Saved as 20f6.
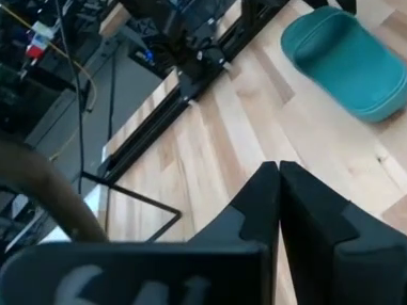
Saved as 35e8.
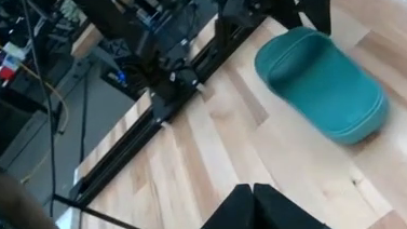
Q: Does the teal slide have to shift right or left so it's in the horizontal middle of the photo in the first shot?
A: left
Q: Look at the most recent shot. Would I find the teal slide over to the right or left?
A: right
